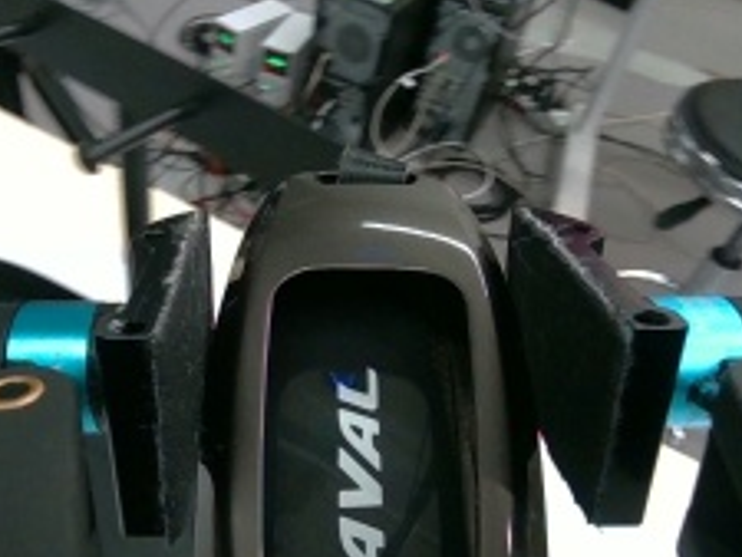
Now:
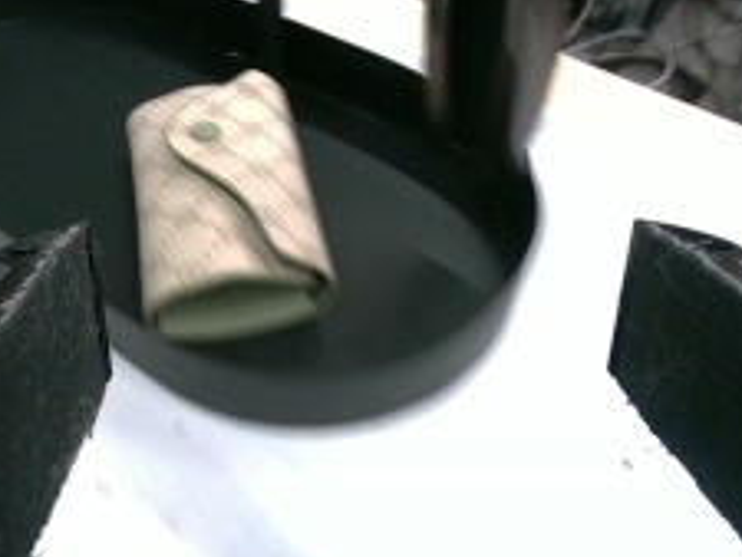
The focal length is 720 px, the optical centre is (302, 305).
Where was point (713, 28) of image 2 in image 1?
[524, 137]
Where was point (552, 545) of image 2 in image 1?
out of view
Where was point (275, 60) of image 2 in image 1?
hidden
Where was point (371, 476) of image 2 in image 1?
out of view
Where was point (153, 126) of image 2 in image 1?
hidden
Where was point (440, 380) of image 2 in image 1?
out of view
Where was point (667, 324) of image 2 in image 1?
on the gripper
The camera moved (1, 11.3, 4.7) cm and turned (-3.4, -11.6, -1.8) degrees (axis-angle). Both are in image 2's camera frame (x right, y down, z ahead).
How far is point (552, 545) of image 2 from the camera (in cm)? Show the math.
Same point in image 1: out of view, so can't triangulate
Depth by eye ≈ 19.4 cm
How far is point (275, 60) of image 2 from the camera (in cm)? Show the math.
Same point in image 1: hidden, so can't triangulate
Depth by eye ≈ 31.1 cm
